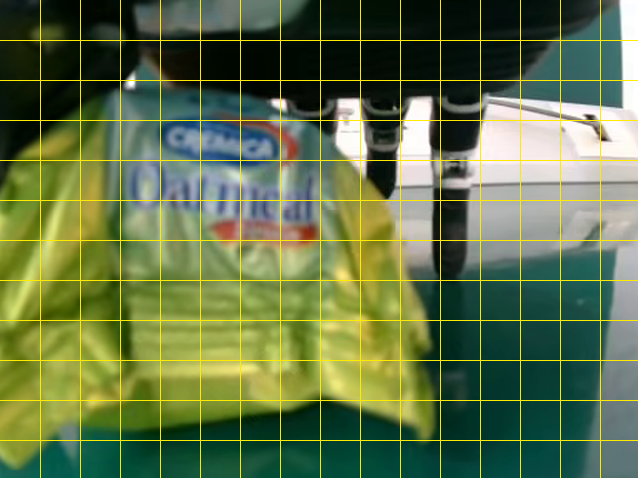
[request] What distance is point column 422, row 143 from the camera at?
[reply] 473 mm.
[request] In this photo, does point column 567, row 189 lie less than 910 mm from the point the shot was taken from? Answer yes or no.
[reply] Yes
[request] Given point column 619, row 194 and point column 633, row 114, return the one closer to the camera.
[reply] Point column 619, row 194 is in front.
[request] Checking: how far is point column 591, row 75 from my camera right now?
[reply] Close to 618 mm.
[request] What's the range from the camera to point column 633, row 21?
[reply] It's roughly 629 mm from the lens.
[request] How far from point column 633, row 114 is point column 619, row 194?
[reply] My estimate is 197 mm.
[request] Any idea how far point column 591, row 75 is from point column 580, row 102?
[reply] approx 46 mm
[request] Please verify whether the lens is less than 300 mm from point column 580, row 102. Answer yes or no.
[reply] No
